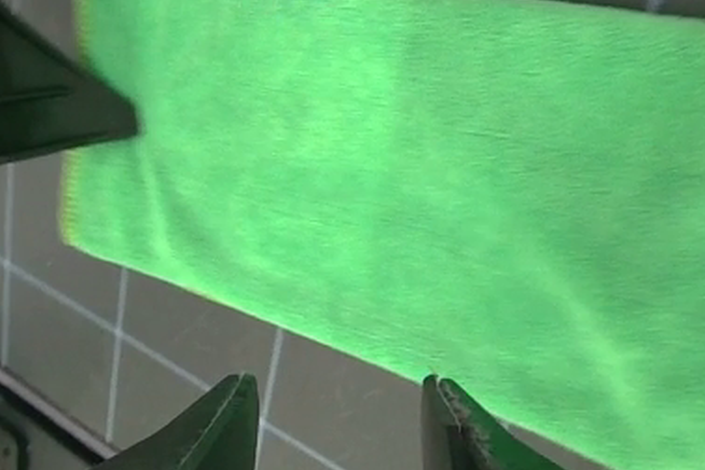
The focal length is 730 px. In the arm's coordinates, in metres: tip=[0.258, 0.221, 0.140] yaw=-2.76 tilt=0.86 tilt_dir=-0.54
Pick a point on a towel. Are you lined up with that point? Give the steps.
Towel: pixel (461, 211)
Going straight down, the gripper lands at: (537, 300)
Gap right in the picture ≈ -0.028 m
Gap up in the picture ≈ 0.027 m
Picture right, in the arm's axes = (cos(yaw), sin(yaw)) = (cos(-2.76), sin(-2.76)) = (-0.928, -0.372)
Picture up, in the arm's axes = (-sin(yaw), cos(yaw)) = (0.372, -0.928)
Move = gap right × picture right + gap up × picture up = -0.028 × (-0.928, -0.372) + 0.027 × (0.372, -0.928) = (0.036, -0.015) m
Target = tip + move = (0.258, 0.221) + (0.036, -0.015) = (0.294, 0.206) m
Distance to move = √(0.036² + (-0.015)²) = 0.039 m
Lined up (within 0.02 m)? 0.039 ≥ 0.02, so no
